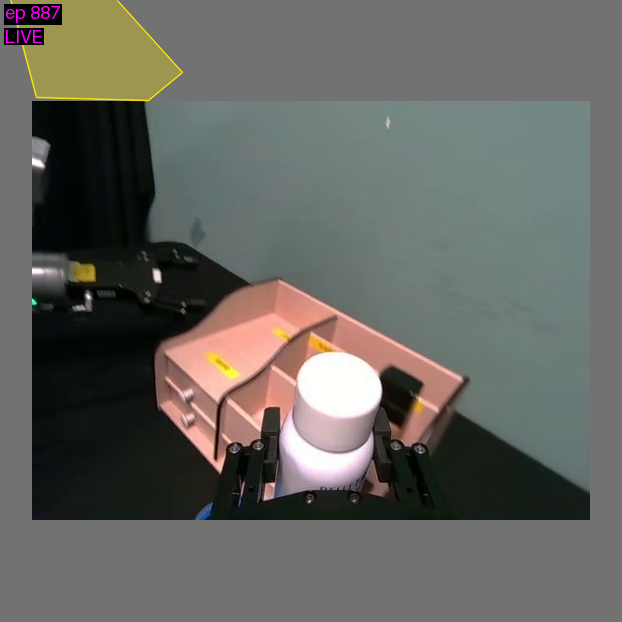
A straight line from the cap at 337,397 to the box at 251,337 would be 32.2 cm long.
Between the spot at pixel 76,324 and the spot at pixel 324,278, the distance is 41.5 cm.
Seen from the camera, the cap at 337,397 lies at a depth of 13.0 cm.
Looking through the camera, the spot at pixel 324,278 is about 64.4 cm away.
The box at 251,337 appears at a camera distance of 44.1 cm.
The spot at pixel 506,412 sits 48.1 cm from the camera.
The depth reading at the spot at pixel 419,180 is 48.2 cm.
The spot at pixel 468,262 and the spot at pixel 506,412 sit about 21.9 cm from each other.
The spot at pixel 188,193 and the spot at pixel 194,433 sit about 68.2 cm from each other.
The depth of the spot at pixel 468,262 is 46.6 cm.
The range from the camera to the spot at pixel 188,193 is 87.7 cm.
